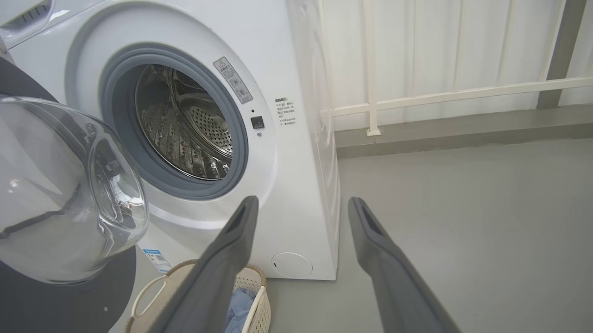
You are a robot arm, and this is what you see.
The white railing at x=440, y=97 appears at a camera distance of 44.7in.
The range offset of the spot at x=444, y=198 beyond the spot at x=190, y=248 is 7.1in.
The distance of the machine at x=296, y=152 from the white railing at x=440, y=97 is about 43.0in.
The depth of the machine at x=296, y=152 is 16.7in.
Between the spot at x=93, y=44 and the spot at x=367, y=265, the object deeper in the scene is the spot at x=93, y=44.
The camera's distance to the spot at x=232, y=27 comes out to 13.2in.
